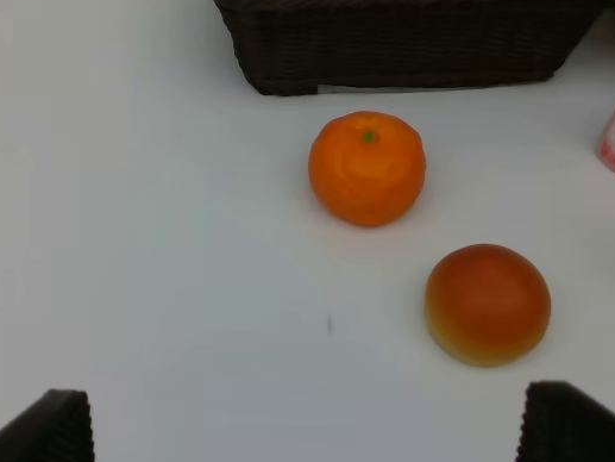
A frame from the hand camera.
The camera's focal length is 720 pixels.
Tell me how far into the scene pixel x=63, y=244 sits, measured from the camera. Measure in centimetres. Roughly 41.8 centimetres.
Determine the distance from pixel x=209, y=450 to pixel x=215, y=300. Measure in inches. Roughly 3.3 inches.
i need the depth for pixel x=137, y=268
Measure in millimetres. Roughly 411 millimetres.
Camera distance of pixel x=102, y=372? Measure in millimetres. Roughly 371 millimetres.
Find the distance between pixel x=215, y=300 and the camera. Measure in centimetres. Roughly 40.0 centimetres.
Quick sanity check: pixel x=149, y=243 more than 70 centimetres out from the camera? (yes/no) No.
